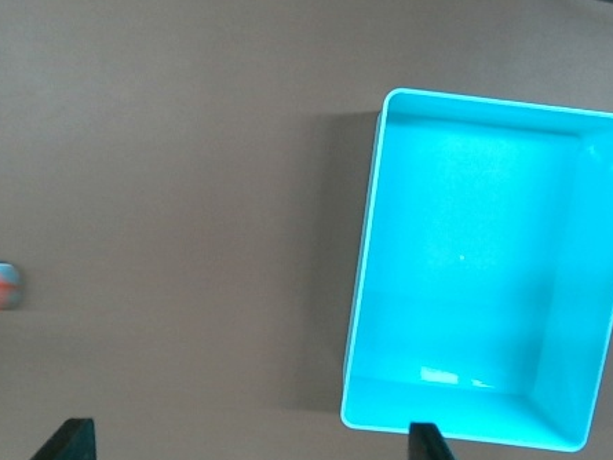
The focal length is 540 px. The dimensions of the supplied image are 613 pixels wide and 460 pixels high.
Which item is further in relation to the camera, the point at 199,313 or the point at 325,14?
the point at 199,313

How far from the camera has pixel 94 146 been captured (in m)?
0.57

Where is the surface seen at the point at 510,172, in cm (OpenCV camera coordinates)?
(21.8, -6.1, 57.5)

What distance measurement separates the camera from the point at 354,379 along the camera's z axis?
1.989 feet

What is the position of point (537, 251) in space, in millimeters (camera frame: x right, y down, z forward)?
(253, 24, 587)

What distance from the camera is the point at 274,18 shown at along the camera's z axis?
551 mm

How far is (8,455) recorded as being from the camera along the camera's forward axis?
0.62 m

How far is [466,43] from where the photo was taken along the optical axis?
556 millimetres

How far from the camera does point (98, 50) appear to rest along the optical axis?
553 millimetres

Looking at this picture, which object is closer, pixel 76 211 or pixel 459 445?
pixel 76 211

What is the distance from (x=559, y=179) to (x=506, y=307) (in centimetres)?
15.0

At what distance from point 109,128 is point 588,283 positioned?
0.52 metres

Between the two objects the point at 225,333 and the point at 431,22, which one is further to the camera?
the point at 225,333

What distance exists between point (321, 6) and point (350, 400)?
1.342 feet

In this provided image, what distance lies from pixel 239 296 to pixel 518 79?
1.238 ft

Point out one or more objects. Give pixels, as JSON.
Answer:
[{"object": "box", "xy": [365, 266]}]

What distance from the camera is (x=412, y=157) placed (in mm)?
572

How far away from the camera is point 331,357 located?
603mm
